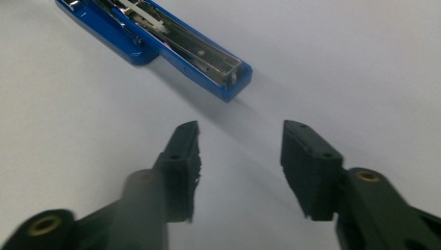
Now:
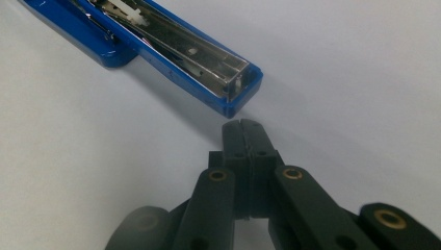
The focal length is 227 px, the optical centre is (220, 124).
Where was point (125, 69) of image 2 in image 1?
[148, 66]
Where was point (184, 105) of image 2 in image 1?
[194, 95]
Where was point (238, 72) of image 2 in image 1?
[233, 67]
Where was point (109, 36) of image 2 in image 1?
[137, 41]
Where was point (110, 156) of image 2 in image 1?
[136, 132]
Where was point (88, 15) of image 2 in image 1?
[122, 24]
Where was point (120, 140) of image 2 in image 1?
[143, 120]
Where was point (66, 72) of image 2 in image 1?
[102, 68]
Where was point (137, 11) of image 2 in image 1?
[160, 22]
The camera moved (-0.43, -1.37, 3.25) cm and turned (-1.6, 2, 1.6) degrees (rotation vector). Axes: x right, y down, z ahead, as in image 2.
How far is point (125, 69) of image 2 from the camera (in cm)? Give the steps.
In image 1: (148, 66)
Lens distortion: small
With the camera's turn undone = (148, 66) rotated by (1.6, -2, -1.6) degrees = (137, 61)
Shift in x = 137 - 125 = 12 px
Pixels from centre = 137 - 220 = -83 px
Depth = (focal length * move right - pixels from centre * move ahead) / shift = (227 * (-0.43) - (-83) * 3.25) / 12 = (-97.61 - (-269.75)) / 12 = 172.14 / 12 = 14.3 cm
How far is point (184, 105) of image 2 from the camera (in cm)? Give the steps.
In image 1: (194, 95)
Lens distortion: small
With the camera's turn undone = (194, 95) rotated by (1.6, -2, -1.6) degrees = (185, 89)
Shift in y = 89 - 105 = -16 px
Pixels from centre = 89 - 124 = -35 px
Depth = (focal length * move down - pixels from centre * move ahead) / shift = (227 * (-1.37) - (-35) * 3.25) / (-16) = (-310.99 - (-113.75)) / (-16) = -197.24 / (-16) = 12.3 cm
